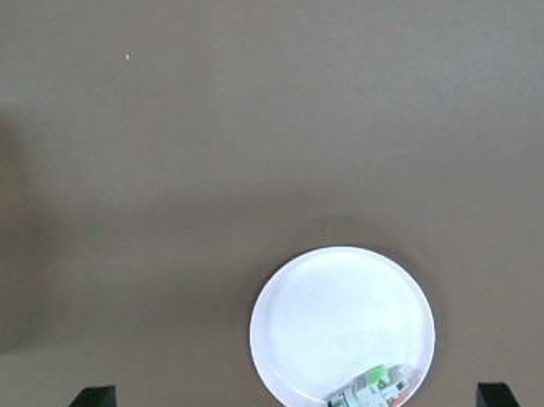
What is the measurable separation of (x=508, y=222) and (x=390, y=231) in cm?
11.8

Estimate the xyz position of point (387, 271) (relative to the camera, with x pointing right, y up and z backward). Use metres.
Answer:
(0.116, -0.067, -0.601)

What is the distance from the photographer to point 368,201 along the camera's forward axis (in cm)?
60.4

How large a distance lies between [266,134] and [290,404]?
0.274 m

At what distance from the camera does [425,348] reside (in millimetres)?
608

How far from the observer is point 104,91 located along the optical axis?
24.50 inches

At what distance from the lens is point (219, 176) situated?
2.033ft

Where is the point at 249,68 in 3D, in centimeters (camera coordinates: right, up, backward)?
(-2.2, 13.4, -60.1)

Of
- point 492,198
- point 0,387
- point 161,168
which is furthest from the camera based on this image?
point 0,387

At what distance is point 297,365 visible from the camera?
63.0cm

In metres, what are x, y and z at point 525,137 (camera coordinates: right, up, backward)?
(0.250, 0.065, -0.575)

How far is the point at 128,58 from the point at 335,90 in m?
0.208

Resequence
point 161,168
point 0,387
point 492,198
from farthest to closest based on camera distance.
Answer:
point 0,387
point 161,168
point 492,198

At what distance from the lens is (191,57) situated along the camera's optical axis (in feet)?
1.990

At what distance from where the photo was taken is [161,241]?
2.088 feet

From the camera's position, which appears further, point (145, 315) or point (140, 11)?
point (145, 315)

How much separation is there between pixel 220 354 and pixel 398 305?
0.190 meters

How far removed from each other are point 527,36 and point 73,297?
0.529m

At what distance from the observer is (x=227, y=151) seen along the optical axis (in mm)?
615

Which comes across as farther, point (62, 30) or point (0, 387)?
point (0, 387)

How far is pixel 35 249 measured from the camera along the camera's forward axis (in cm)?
65.4
